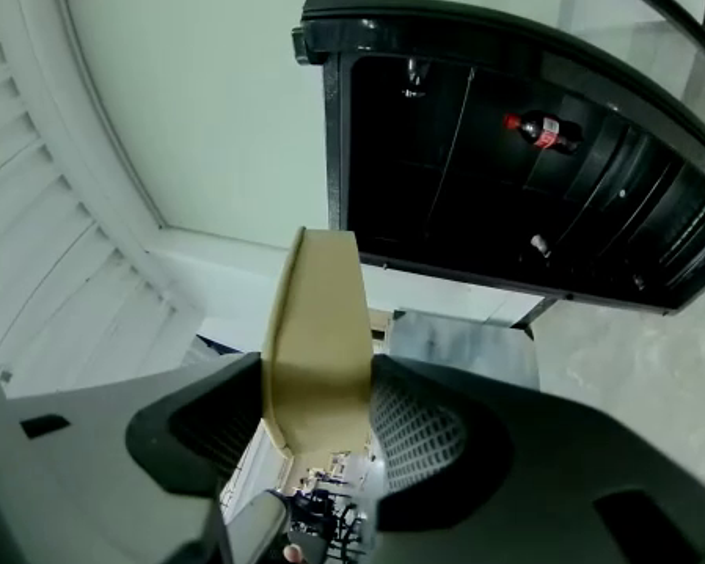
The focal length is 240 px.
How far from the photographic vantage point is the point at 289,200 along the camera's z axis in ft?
3.62

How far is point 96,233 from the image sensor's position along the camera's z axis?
3.766 feet

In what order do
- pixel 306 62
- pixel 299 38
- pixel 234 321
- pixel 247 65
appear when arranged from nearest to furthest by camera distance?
1. pixel 299 38
2. pixel 306 62
3. pixel 247 65
4. pixel 234 321

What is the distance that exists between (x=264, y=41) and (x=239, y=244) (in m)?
1.20

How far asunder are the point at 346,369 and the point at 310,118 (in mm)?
920

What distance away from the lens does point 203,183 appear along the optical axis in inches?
42.94

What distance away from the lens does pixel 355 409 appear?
108 mm

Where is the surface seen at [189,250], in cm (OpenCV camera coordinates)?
(-114.9, -19.5, 141.3)

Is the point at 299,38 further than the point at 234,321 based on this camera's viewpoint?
No

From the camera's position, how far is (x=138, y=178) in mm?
1121

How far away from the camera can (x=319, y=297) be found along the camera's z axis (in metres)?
0.12

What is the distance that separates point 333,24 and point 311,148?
0.81m

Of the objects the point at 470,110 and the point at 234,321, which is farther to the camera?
the point at 234,321

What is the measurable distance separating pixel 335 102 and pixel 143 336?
270.8cm

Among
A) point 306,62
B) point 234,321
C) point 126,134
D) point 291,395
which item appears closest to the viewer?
point 291,395

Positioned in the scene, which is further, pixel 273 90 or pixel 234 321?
pixel 234 321

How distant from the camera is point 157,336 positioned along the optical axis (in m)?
2.00

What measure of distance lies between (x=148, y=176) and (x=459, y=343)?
213.9cm

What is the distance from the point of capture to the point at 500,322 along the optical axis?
1320 millimetres

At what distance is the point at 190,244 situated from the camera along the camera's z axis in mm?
1439

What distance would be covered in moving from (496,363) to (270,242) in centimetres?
145.9

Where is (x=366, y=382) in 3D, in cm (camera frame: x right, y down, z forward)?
(0.7, 4.5, 10.6)

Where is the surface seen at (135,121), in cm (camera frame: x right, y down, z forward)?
(-116.3, -84.6, 76.4)
